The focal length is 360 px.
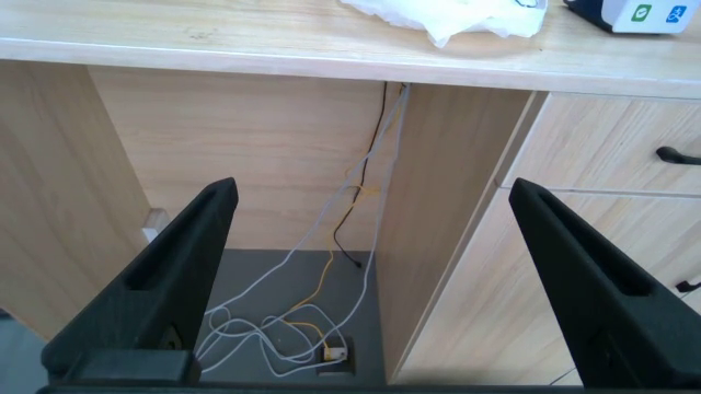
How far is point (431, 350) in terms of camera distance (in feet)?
2.665

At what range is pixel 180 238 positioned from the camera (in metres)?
0.098

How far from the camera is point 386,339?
1.081m

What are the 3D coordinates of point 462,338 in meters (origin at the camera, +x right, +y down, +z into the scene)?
(0.230, 0.283, 0.767)

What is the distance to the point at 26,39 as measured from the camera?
0.953ft

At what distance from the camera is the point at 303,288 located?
1239 millimetres

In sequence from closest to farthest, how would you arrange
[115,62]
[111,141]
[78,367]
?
[78,367]
[115,62]
[111,141]

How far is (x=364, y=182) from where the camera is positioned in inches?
43.08

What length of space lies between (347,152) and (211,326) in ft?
2.245

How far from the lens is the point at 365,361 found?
3.639 feet

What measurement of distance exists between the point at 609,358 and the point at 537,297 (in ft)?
2.043

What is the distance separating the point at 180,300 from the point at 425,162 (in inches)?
26.35

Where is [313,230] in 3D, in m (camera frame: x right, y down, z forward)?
(-0.130, 0.095, 1.258)

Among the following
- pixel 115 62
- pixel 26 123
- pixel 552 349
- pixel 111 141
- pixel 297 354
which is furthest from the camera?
pixel 297 354

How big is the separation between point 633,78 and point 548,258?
1.087 feet

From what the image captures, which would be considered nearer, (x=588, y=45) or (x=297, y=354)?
(x=588, y=45)

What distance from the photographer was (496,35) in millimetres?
380

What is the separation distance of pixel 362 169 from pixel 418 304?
450mm

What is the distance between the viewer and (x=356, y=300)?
1.223m

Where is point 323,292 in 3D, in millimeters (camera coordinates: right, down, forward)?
(-94, 301, 1232)

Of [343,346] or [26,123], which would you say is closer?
[26,123]

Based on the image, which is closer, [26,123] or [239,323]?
[26,123]

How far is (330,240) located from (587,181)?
95.0 centimetres
